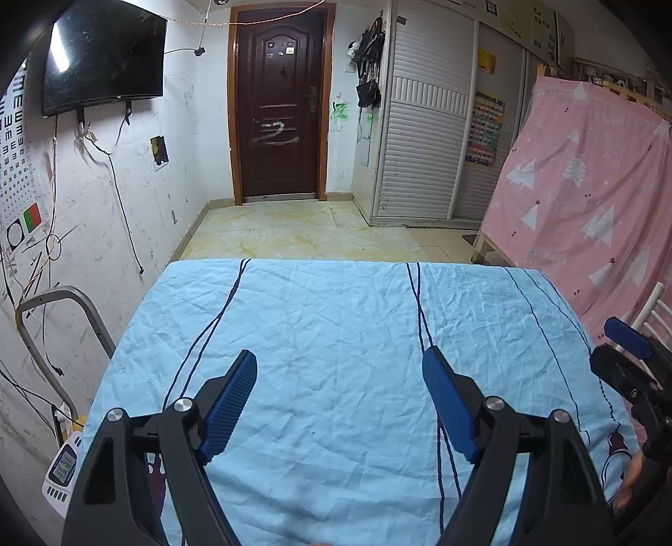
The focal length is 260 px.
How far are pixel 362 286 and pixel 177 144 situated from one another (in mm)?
1964

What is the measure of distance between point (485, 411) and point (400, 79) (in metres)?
1.97

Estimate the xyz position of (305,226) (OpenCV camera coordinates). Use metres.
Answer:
(-0.256, -0.483, 2.021)

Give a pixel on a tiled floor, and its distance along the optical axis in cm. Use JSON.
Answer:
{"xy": [303, 231], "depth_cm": 193.8}

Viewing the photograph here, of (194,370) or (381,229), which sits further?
(381,229)

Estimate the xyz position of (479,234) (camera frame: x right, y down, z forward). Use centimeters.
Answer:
(102.4, -37.6, 164.4)

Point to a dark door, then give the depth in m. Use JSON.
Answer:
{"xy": [276, 100], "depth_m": 1.827}

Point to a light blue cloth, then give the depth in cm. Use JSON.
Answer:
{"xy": [336, 318], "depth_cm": 24.6}

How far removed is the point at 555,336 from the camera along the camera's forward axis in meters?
0.23

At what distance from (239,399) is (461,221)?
2.47 meters

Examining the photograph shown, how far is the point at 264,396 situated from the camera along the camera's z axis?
0.18 meters

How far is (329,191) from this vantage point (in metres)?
2.47

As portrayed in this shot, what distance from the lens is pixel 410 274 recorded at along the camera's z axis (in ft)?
1.00

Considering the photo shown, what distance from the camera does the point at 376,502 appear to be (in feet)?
0.39

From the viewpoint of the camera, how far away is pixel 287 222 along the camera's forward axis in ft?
6.75

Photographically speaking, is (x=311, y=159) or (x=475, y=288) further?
(x=311, y=159)

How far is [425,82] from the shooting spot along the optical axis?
52.63 inches

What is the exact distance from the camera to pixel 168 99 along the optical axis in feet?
3.64

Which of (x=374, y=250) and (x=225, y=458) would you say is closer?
(x=225, y=458)

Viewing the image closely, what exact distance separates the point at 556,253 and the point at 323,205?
1.99 metres
